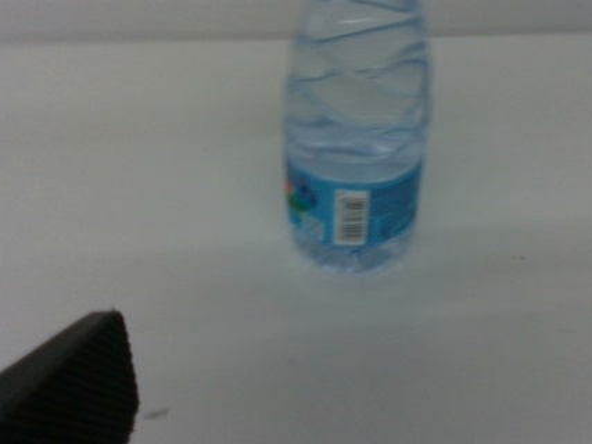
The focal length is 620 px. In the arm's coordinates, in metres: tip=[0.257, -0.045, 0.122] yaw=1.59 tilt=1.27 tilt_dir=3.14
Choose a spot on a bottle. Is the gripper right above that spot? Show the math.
Bottle: pixel (365, 212)
Going straight down, the gripper lands: below the picture
Gap right in the picture ≈ 0.005 m
Gap up in the picture ≈ 0.133 m
Picture right, in the arm's axes = (cos(yaw), sin(yaw)) = (cos(1.59), sin(1.59)) = (-0.019, 1.000)
Picture up, in the arm's axes = (-sin(yaw), cos(yaw)) = (-1.000, -0.019)
Move = gap right × picture right + gap up × picture up = 0.005 × (-0.019, 1.000) + 0.133 × (-1.000, -0.019) = (-0.133, 0.002) m
Target = tip + move = (0.257, -0.045) + (-0.133, 0.002) = (0.124, -0.043) m
Distance to move = √((-0.133)² + 0.002²) = 0.133 m
Lined up (within 0.02 m)? 0.133 ≥ 0.02, so no
